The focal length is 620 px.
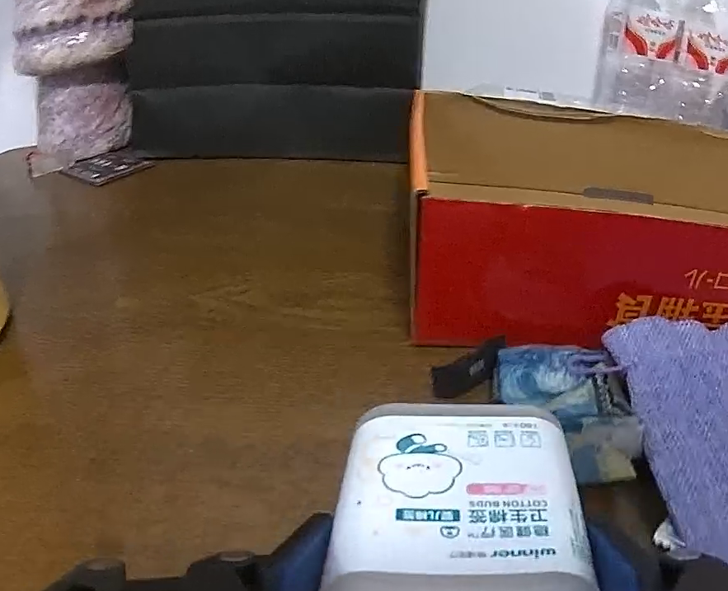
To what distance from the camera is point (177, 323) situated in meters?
0.300

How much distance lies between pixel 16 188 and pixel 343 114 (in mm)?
307

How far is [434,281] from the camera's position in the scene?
267mm

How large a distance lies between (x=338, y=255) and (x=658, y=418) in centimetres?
20.8

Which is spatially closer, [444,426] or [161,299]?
[444,426]

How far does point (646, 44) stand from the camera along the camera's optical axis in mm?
503

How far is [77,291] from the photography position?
0.331 metres

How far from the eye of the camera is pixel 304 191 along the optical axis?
0.448 metres

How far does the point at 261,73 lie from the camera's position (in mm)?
496

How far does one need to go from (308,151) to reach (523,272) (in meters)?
0.310

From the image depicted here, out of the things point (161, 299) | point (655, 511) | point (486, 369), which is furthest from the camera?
point (161, 299)

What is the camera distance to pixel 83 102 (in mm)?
526

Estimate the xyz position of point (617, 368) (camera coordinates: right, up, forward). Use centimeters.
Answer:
(9.9, -2.8, 22.7)

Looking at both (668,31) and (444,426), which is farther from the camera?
(668,31)

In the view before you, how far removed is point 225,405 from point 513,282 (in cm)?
13.3

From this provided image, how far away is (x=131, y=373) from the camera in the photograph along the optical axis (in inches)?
10.41

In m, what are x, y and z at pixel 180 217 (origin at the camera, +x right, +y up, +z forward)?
(-0.128, 0.056, 0.415)

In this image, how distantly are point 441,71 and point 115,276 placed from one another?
39.7cm

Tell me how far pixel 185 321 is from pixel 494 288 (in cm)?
15.1

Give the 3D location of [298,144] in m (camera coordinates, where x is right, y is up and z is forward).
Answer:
(-0.058, 0.130, 0.522)

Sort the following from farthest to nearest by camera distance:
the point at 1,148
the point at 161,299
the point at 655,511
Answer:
the point at 1,148 → the point at 161,299 → the point at 655,511

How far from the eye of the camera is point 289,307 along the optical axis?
1.017 ft
